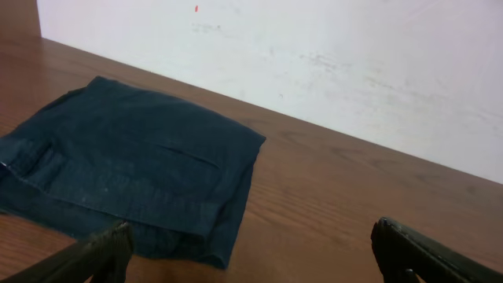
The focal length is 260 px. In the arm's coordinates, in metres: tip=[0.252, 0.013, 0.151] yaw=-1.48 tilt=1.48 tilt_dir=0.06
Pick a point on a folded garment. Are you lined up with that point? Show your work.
Folded garment: pixel (134, 173)
Going straight down, the gripper lands: below the image
Error right in the image ≈ -0.091 m
Error up in the image ≈ 0.148 m
Image right, in the arm's axes = (cos(yaw), sin(yaw)) = (cos(-1.48), sin(-1.48)) = (0.091, -0.996)
Image up, in the arm's axes = (-sin(yaw), cos(yaw)) = (0.996, 0.091)
Move = error right × image right + error up × image up = -0.091 × (0.091, -0.996) + 0.148 × (0.996, 0.091) = (0.139, 0.104) m
New position = tip + move = (0.252, 0.013) + (0.139, 0.104) = (0.391, 0.117) m
Distance to move = √(0.139² + 0.104²) = 0.174 m
Lined up (within 0.02 m)? 0.174 ≥ 0.02, so no
